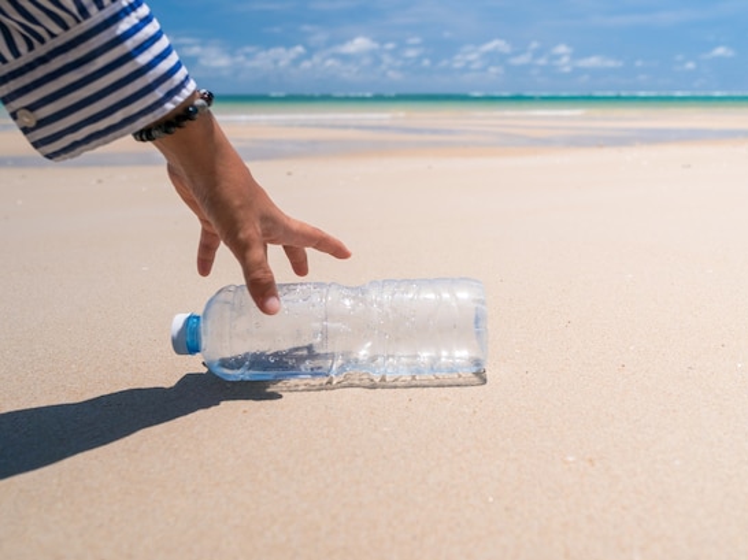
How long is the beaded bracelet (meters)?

0.063

